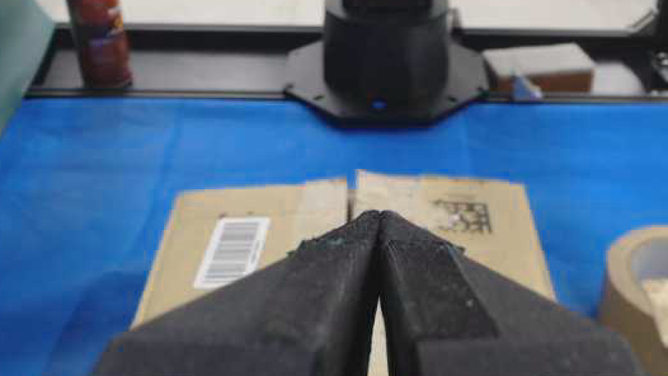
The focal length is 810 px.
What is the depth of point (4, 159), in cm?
72.0
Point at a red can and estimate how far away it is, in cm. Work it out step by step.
Pixel: (99, 31)
Opposite edges: (72, 40), (123, 30)
Apparent size = sqrt((123 - 72)^2 + (40 - 30)^2) = 52 px
Physical size ≈ 5.5 cm
Distance = focal length * physical size / apparent size = 810 * 5.5 / 52 = 85.7 cm
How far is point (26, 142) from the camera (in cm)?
74.7
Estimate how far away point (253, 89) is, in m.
0.846
